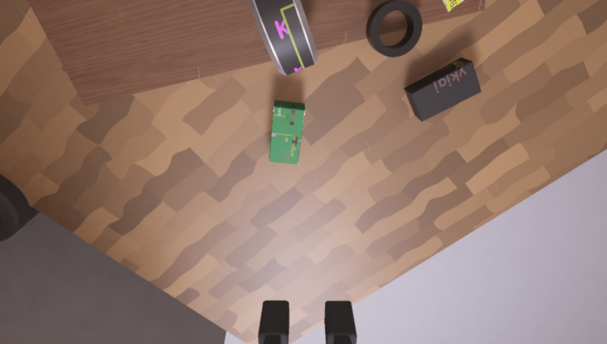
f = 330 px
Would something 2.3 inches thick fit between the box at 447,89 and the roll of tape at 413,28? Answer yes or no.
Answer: No.
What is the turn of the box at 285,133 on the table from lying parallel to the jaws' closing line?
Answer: 83°.
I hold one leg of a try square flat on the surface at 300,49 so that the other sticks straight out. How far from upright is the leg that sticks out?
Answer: 32°.
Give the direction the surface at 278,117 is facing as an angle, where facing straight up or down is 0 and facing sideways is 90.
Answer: 0°.
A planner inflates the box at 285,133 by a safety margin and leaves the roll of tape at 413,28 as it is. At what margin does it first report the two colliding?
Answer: 3.4 inches.
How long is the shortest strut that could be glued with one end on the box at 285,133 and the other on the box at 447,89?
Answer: 4.1 inches.
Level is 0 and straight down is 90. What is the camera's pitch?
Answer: 62°.
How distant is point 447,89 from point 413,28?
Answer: 2.7 inches.
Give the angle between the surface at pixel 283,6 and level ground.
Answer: 13°.
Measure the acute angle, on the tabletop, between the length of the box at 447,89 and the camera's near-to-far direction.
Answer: 65°.
